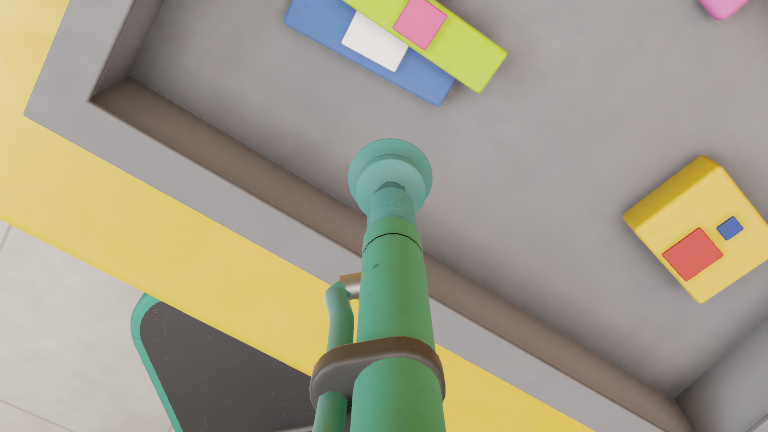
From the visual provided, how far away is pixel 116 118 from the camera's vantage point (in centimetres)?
37.9

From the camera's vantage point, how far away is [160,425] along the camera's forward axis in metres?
1.569

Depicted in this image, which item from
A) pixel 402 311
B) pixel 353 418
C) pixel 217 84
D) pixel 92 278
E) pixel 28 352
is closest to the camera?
pixel 353 418

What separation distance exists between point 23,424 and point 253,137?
1.514m

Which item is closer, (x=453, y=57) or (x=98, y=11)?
(x=98, y=11)

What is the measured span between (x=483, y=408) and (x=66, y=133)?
45.5cm

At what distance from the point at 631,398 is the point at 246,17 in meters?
0.451

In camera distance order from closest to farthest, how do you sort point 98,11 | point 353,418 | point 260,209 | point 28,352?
point 353,418, point 98,11, point 260,209, point 28,352

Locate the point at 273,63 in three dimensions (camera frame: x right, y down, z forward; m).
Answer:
(-0.083, -0.115, 0.447)

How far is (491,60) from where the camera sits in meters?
0.417

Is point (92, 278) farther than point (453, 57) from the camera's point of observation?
Yes

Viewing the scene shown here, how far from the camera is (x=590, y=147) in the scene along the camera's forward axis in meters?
0.476

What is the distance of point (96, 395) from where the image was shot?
1525 mm

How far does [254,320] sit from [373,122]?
0.744ft

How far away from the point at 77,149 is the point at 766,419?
0.610 m

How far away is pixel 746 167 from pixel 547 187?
0.528ft

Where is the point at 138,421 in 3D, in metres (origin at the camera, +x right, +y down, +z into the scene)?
(-0.646, 0.541, 1.563)

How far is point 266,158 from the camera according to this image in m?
0.477

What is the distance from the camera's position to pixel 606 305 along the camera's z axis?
0.540m

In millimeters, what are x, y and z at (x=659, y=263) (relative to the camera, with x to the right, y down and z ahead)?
(242, 42, 521)

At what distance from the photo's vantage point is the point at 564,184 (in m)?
0.489

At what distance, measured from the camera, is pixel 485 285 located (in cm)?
53.0
